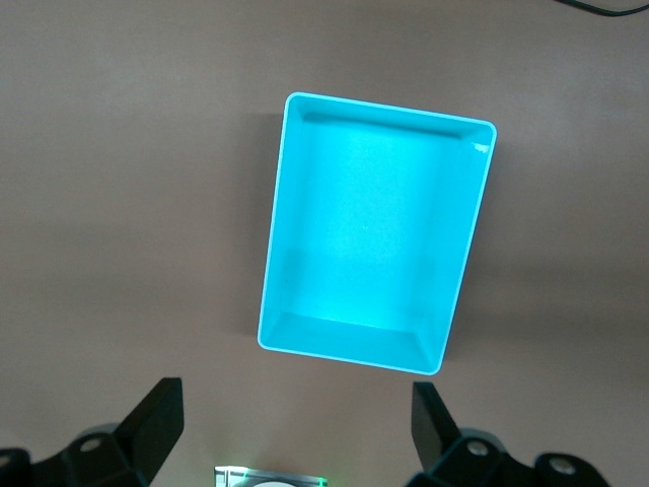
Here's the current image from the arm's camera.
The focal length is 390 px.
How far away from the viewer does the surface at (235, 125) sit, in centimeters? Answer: roughly 54.7 cm
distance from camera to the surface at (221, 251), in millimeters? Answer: roughly 591 mm
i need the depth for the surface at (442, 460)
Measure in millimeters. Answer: roughly 102 mm
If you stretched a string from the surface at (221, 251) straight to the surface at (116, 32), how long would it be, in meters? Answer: roughly 0.329 m
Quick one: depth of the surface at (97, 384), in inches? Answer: roughly 25.9 in
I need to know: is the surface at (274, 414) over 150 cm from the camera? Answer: no
